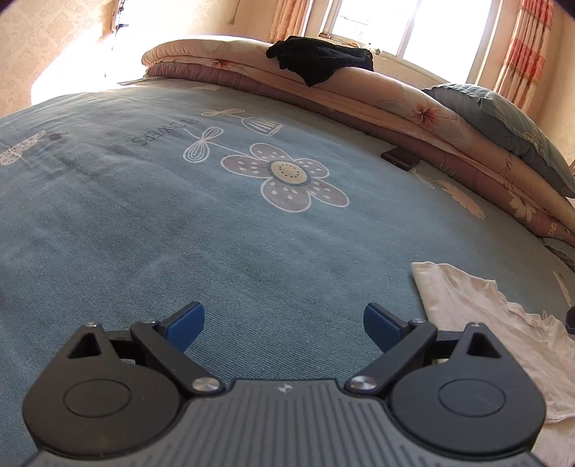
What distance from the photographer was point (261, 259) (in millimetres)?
215

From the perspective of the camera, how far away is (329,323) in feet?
0.604

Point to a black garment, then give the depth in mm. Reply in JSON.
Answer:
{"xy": [320, 61], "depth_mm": 600}

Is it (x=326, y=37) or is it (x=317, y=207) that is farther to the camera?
(x=326, y=37)

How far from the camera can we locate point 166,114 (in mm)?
399

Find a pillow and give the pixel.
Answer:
[503,119]

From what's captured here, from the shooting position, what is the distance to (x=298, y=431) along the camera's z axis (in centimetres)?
4.5

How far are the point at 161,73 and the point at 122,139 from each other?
0.737 meters

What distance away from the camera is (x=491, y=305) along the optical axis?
0.870 feet

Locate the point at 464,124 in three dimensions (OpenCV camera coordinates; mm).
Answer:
(544, -355, 615)

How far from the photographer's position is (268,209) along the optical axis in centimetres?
27.2

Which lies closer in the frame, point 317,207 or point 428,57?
point 317,207

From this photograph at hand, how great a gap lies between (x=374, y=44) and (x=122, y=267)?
253.8 cm

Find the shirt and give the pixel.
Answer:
(478, 316)

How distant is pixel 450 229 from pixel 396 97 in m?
0.468

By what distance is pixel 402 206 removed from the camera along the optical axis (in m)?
0.380

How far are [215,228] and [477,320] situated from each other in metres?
0.288

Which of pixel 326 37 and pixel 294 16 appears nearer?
pixel 294 16

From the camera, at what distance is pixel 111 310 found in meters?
0.142

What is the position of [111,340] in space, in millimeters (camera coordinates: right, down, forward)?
(-63, 36, 79)
